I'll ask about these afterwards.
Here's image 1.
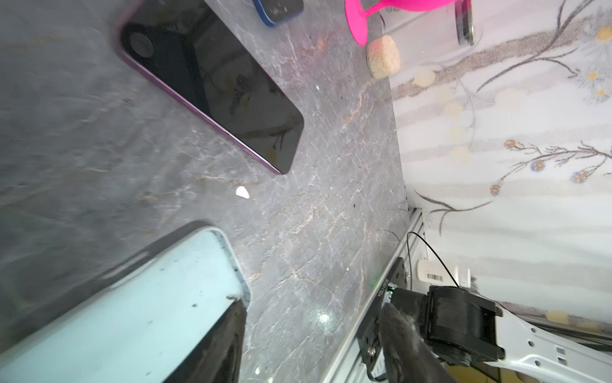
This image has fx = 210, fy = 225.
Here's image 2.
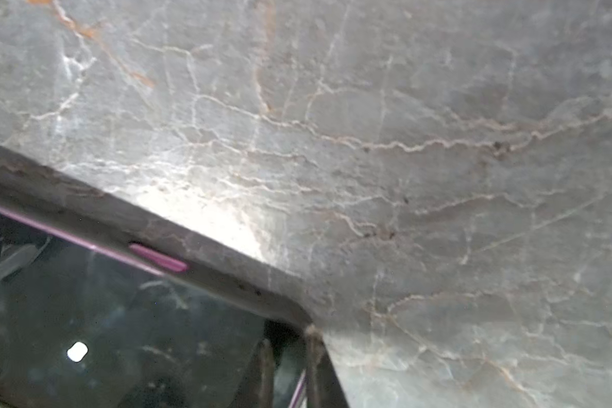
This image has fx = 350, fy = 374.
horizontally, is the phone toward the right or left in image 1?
Left
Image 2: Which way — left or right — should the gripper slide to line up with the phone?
Left
